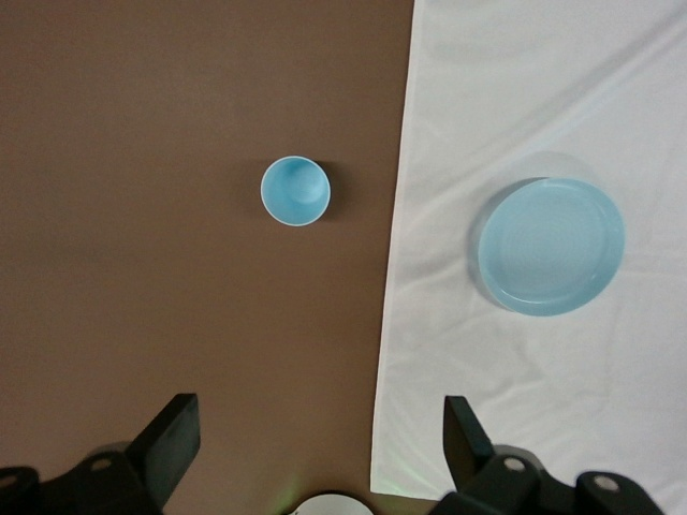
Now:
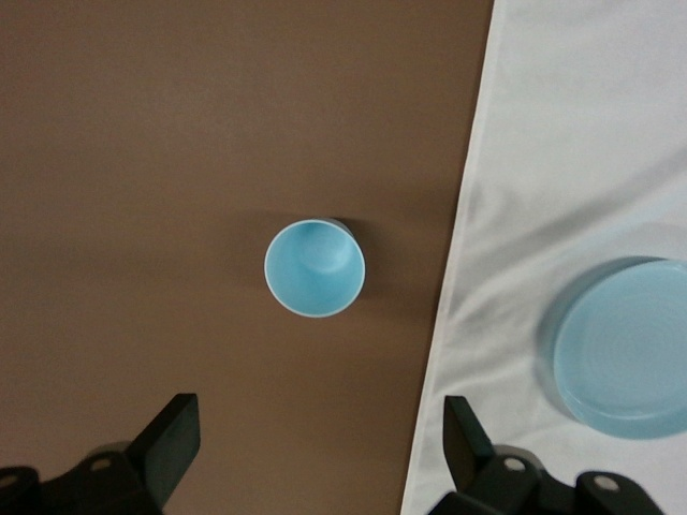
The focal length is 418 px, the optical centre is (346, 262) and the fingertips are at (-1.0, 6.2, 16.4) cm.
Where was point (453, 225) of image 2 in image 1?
[398, 161]
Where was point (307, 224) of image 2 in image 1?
[290, 160]
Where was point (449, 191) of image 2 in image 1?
[393, 135]
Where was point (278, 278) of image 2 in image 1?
[270, 202]
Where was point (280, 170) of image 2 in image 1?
[268, 126]
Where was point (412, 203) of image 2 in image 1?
[367, 146]
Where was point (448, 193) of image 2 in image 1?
[392, 137]
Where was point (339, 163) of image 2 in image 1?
[311, 119]
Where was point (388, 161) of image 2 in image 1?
[346, 115]
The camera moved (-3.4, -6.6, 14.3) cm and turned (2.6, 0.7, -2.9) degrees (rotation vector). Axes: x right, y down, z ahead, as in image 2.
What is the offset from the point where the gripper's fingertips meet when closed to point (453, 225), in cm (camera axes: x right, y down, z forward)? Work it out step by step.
Match in image 1: (398, 161)
Lens distortion: small
Without the rotation = (398, 161) rotated by (-2.6, -0.7, 2.9) degrees = (397, 184)
Shift in x = 397 - 453 = -56 px
Pixels from centre = 397 - 346 = 51 px
Depth = (focal length * move right - pixels from centre * move ahead) / shift = (418 * (-3.4) - 51 * 14.3) / (-56) = (-1421.2 - 729.3) / (-56) = -2150.5 / (-56) = 38.4 cm
Right of the camera = (x - centre x) * depth / focal length = (453 - 346) * 38.4 / 418 = 9.8 cm
Down from the camera = (y - centre y) * depth / focal length = (225 - 262) * 38.4 / 418 = -3.4 cm
Offset = (right, down, depth) - fingertips = (9.8, -3.4, 38.4) - (-1.0, 6.2, 16.4) = (10.8, -9.6, 22.0) cm
Would closing now pinch that exact spot? no
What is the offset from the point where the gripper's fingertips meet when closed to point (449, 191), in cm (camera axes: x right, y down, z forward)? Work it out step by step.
Match in image 1: (393, 135)
Lens distortion: small
Without the rotation = (393, 135) rotated by (-2.6, -0.7, 2.9) degrees = (393, 158)
Shift in x = 393 - 449 = -56 px
Pixels from centre = 393 - 346 = 47 px
Depth = (focal length * move right - pixels from centre * move ahead) / shift = (418 * (-3.4) - 47 * 14.3) / (-56) = (-1421.2 - 672.1) / (-56) = -2093.3 / (-56) = 37.4 cm
Right of the camera = (x - centre x) * depth / focal length = (449 - 346) * 37.4 / 418 = 9.2 cm
Down from the camera = (y - centre y) * depth / focal length = (191 - 262) * 37.4 / 418 = -6.4 cm
Offset = (right, down, depth) - fingertips = (9.2, -6.4, 37.4) - (-1.0, 6.2, 16.4) = (10.2, -12.6, 21.0) cm
Would closing now pinch that exact spot? no
